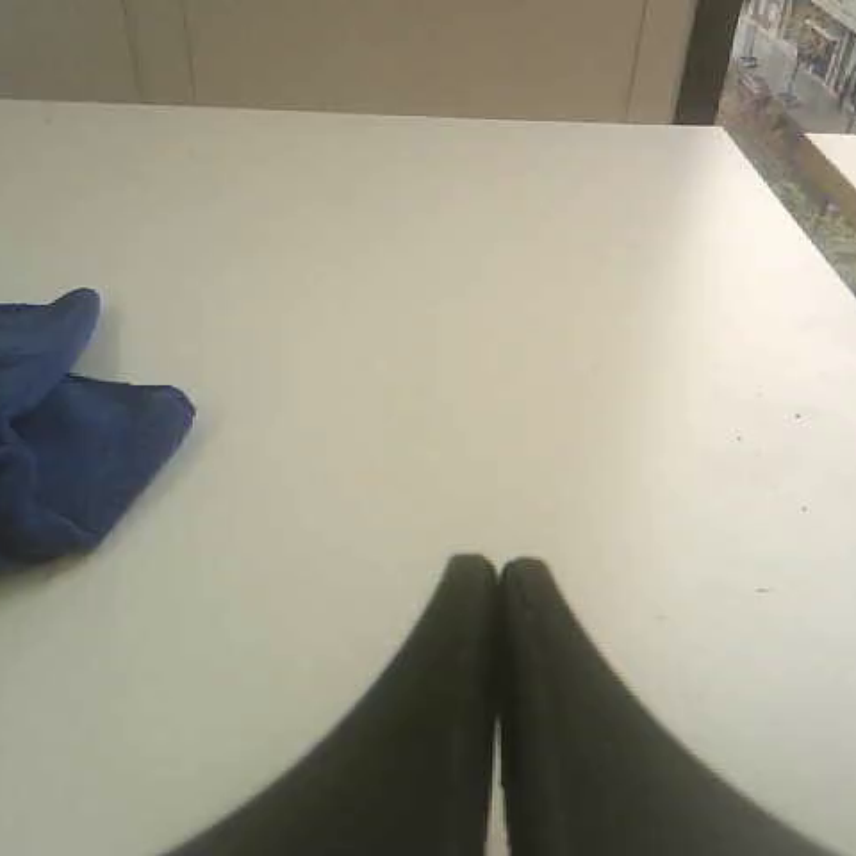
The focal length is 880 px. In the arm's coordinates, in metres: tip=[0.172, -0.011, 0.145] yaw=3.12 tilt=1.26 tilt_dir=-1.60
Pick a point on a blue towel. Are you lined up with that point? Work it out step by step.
Blue towel: pixel (25, 428)
Going straight down, the gripper lands: below the image
Offset right in the image ≈ -0.176 m
Offset up in the image ≈ 0.189 m
Image right, in the arm's axes = (cos(yaw), sin(yaw)) = (cos(3.12), sin(3.12)) = (-1.000, 0.022)
Image up, in the arm's axes = (-sin(yaw), cos(yaw)) = (-0.022, -1.000)
Move = offset right · image right + offset up · image up = -0.176 · (-1.000, 0.022) + 0.189 · (-0.022, -1.000) = (0.172, -0.193) m
Target = tip + move = (0.172, -0.011) + (0.172, -0.193) = (0.344, -0.204) m
Length of the move = √(0.172² + (-0.193)²) = 0.259 m
Lined up (within 0.02 m)? 0.259 ≥ 0.02, so no
